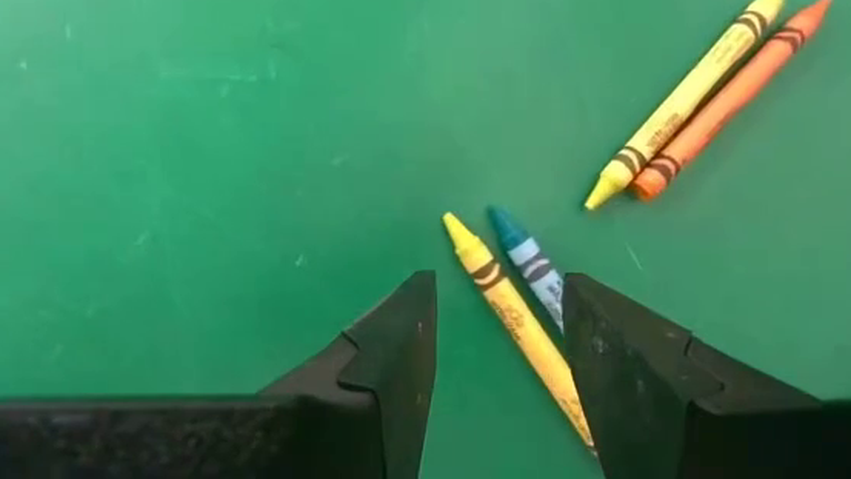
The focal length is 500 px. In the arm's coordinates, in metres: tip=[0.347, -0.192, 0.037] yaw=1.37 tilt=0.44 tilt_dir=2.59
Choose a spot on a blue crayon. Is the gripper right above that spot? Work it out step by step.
Blue crayon: pixel (519, 245)
Where the gripper would land: (475, 280)
Error right in the image: about 0.013 m
Error up in the image: about 0.010 m
Image right, in the arm's axes = (cos(yaw), sin(yaw)) = (cos(1.37), sin(1.37)) = (0.199, 0.980)
Image up, in the arm's axes = (-sin(yaw), cos(yaw)) = (-0.980, 0.199)
Move = error right * image right + error up * image up = 0.013 * (0.199, 0.980) + 0.010 * (-0.980, 0.199) = (-0.007, 0.015) m
Target = tip + move = (0.347, -0.192) + (-0.007, 0.015) = (0.340, -0.177) m
Length of the move = sqrt((-0.007)^2 + 0.015^2) = 0.017 m
Lined up (within 0.02 m)? 0.017 < 0.02, so yes
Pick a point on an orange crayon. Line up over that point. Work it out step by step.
Orange crayon: pixel (785, 42)
Where the gripper would land: (475, 280)
Error right in the image: about 0.099 m
Error up in the image: about 0.072 m
Image right, in the arm's axes = (cos(yaw), sin(yaw)) = (cos(1.37), sin(1.37)) = (0.199, 0.980)
Image up, in the arm's axes = (-sin(yaw), cos(yaw)) = (-0.980, 0.199)
Move = error right * image right + error up * image up = 0.099 * (0.199, 0.980) + 0.072 * (-0.980, 0.199) = (-0.051, 0.111) m
Target = tip + move = (0.347, -0.192) + (-0.051, 0.111) = (0.296, -0.081) m
Length of the move = sqrt((-0.051)^2 + 0.111^2) = 0.122 m
Lined up before moving (within 0.02 m)? 0.122 >= 0.02, so no
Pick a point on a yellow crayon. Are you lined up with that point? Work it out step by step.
Yellow crayon: pixel (754, 19)
Where the gripper would land: (475, 280)
Error right in the image: about 0.089 m
Error up in the image: about 0.079 m
Image right, in the arm's axes = (cos(yaw), sin(yaw)) = (cos(1.37), sin(1.37)) = (0.199, 0.980)
Image up, in the arm's axes = (-sin(yaw), cos(yaw)) = (-0.980, 0.199)
Move = error right * image right + error up * image up = 0.089 * (0.199, 0.980) + 0.079 * (-0.980, 0.199) = (-0.060, 0.103) m
Target = tip + move = (0.347, -0.192) + (-0.060, 0.103) = (0.287, -0.089) m
Length of the move = sqrt((-0.060)^2 + 0.103^2) = 0.119 m
Lined up (within 0.02 m)? 0.119 >= 0.02, so no
